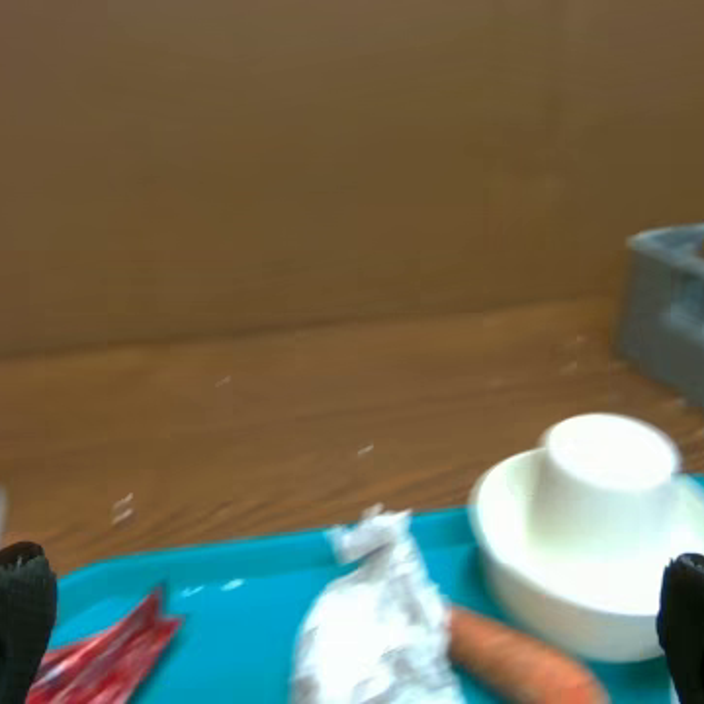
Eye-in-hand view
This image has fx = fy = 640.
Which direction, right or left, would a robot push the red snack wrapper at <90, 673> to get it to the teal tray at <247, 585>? Right.
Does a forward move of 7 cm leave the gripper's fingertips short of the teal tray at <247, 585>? Yes.
